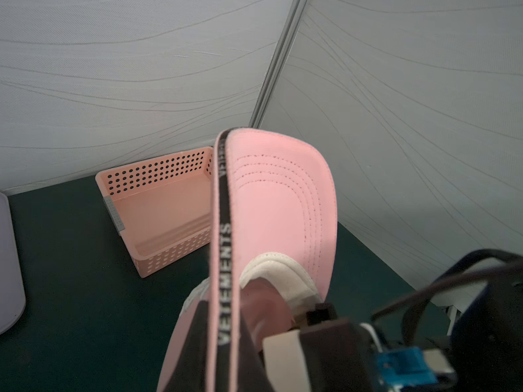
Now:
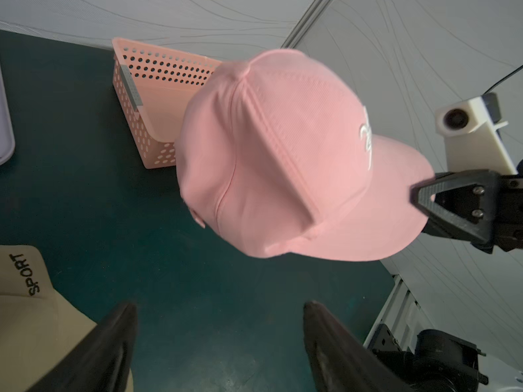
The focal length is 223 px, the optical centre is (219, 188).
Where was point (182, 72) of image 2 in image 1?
[164, 171]
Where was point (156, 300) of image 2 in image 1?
out of view
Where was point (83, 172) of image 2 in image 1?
[85, 303]
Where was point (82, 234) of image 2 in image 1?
[86, 371]
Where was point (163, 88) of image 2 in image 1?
[150, 189]
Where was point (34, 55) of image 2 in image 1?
[40, 206]
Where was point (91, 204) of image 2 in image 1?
[94, 334]
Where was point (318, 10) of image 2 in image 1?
[277, 69]
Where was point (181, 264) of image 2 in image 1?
hidden
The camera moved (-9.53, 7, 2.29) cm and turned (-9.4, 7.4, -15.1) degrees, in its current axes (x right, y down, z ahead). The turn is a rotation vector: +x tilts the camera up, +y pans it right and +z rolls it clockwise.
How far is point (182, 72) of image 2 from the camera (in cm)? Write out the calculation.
Same point in image 1: (164, 171)
Lens distortion: small, but non-square pixels can throw off triangulation
Depth ≈ 49.0 cm
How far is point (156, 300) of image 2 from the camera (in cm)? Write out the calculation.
Same point in image 1: out of view, so can't triangulate
Depth ≈ 29.2 cm
